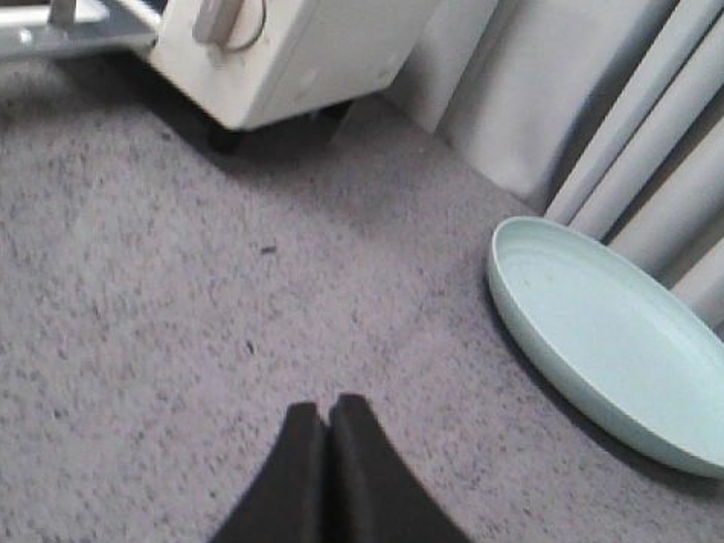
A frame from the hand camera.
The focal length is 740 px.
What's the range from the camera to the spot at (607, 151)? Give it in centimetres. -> 57.8 centimetres.
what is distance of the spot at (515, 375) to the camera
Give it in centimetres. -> 40.2 centimetres.
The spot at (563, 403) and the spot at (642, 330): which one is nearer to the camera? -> The spot at (563, 403).
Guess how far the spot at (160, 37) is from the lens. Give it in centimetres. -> 37.8 centimetres.
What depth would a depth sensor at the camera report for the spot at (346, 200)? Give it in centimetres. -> 45.4 centimetres.
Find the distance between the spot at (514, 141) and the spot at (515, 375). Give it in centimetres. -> 27.9 centimetres.
